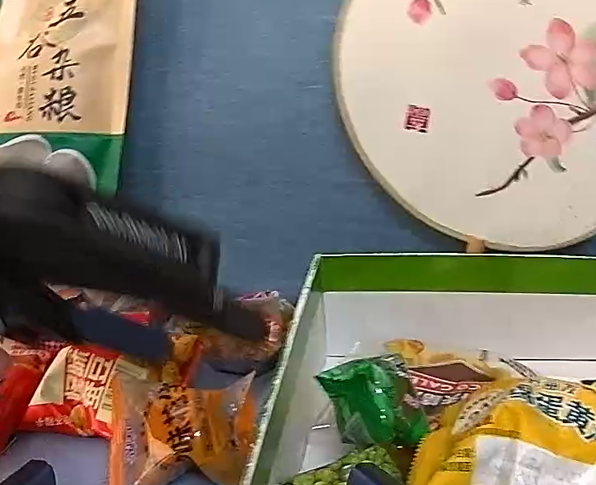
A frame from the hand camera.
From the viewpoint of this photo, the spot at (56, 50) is 36.1 centimetres away.
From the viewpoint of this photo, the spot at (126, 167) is 40.6 centimetres away.
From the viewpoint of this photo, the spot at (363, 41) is 33.9 centimetres away.
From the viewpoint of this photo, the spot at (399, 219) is 36.9 centimetres away.
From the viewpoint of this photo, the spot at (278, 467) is 21.0 centimetres away.
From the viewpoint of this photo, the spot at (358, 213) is 37.5 centimetres away.
